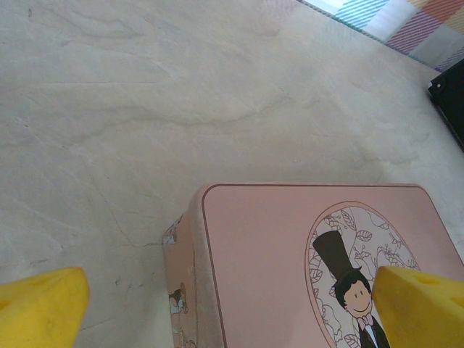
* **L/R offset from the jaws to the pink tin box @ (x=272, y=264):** right 0.025 m
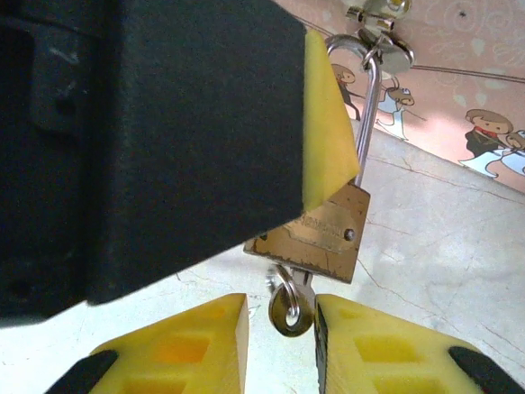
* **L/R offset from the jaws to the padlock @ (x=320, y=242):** right 0.010 m
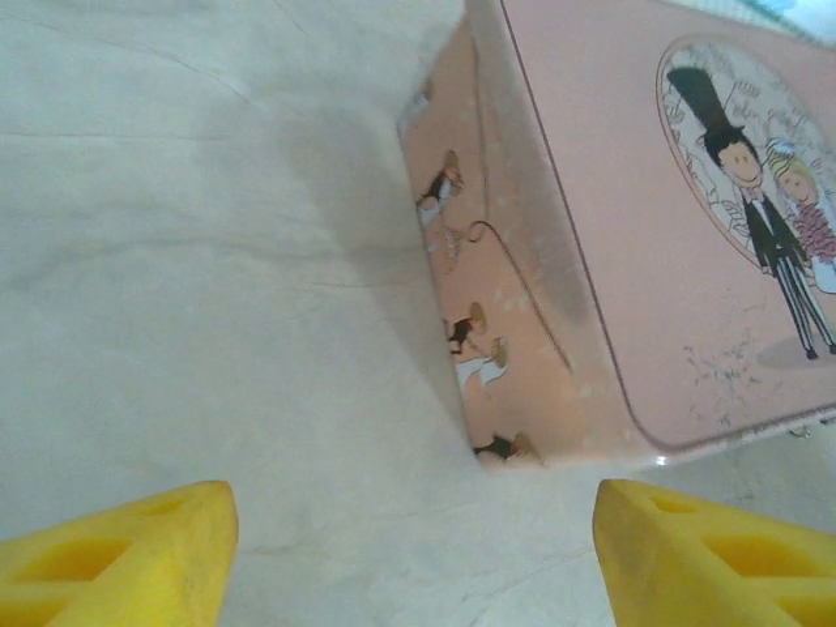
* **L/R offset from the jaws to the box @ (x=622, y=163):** right 0.069 m
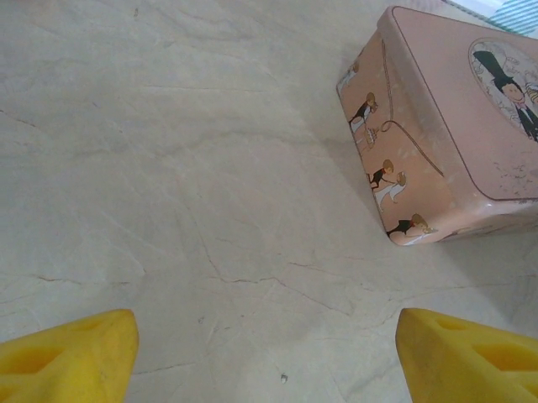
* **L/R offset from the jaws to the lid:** right 0.159 m
